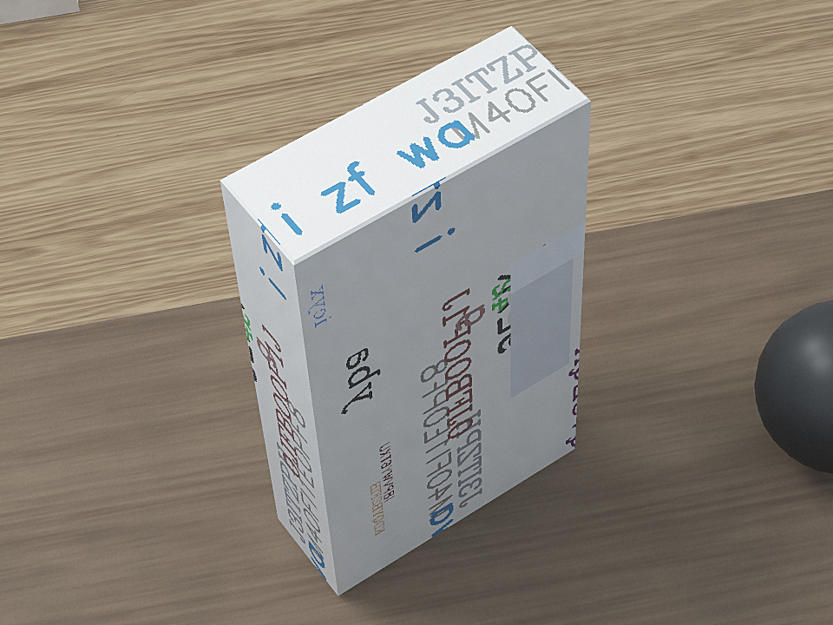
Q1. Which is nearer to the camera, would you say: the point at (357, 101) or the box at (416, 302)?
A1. box at (416, 302)

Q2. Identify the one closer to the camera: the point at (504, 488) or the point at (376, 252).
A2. point at (376, 252)

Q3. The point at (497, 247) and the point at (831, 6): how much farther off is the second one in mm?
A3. 1499

